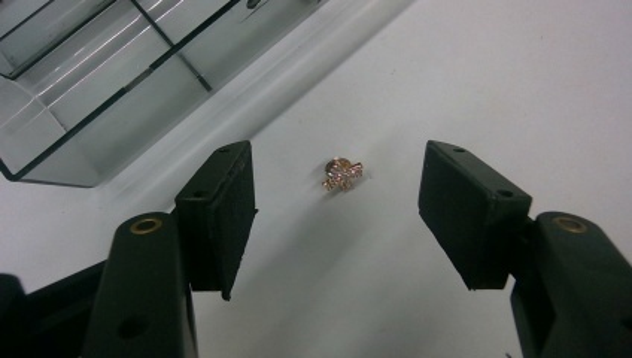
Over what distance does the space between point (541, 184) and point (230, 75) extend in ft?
0.465

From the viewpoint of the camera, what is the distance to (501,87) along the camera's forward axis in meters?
0.143

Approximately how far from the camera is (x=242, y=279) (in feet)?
0.440

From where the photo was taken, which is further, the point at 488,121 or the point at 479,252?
the point at 488,121

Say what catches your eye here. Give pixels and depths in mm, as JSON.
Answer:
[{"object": "box", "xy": [91, 90], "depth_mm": 145}, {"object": "white tabletop", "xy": [483, 82], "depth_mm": 143}]

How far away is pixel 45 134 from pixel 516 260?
0.164m

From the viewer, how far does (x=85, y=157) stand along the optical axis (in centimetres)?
11.2

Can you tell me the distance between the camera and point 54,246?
0.452ft

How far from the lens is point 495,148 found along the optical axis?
139mm

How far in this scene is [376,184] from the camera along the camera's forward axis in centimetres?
13.8

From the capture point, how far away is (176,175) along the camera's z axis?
0.141 meters

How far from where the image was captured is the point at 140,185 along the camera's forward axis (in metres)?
0.141

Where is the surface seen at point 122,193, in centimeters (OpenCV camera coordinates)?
(-8.4, 0.6, 14.1)

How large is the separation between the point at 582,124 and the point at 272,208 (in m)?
0.139

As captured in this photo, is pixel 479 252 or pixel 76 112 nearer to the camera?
pixel 479 252

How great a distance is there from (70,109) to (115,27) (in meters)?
0.042

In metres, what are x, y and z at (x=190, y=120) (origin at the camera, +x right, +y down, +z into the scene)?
(-0.057, -0.027, 0.145)
